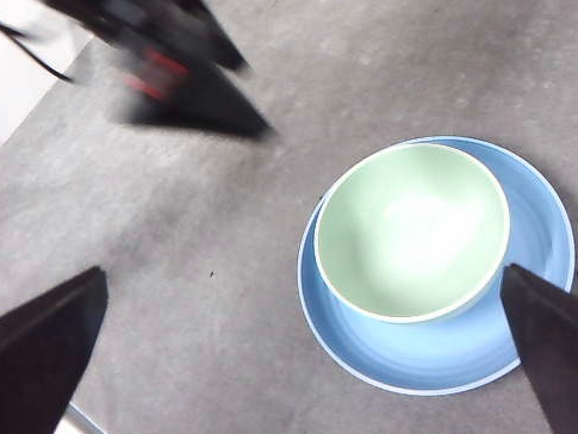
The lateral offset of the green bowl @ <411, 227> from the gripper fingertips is 8.5 centimeters to the right.
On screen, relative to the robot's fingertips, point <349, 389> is lower.
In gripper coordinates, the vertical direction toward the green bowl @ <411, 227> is down.
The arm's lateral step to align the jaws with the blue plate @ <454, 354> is 10.0 centimeters to the right.
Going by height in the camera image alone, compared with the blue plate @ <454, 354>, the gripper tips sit higher.
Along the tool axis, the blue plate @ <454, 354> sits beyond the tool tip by 18.2 centimeters.
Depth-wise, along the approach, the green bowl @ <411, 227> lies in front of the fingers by 27.2 centimeters.
